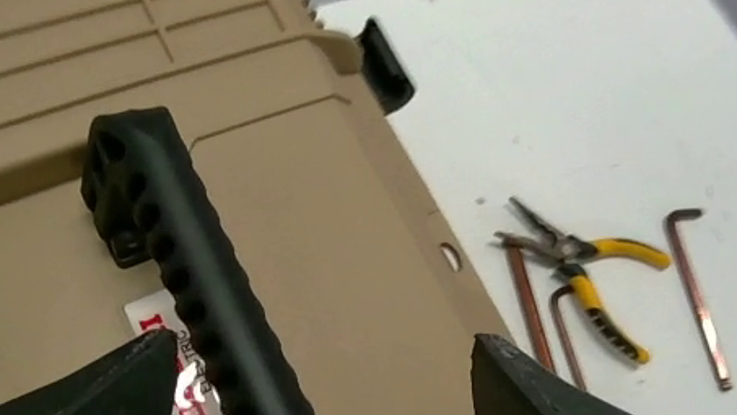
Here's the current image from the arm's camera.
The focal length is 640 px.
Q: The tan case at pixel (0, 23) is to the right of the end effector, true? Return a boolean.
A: False
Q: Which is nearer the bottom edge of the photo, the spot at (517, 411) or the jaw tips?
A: The spot at (517, 411)
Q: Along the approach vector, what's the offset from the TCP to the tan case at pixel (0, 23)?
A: 0.134 m
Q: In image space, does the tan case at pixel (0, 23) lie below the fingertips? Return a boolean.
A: False
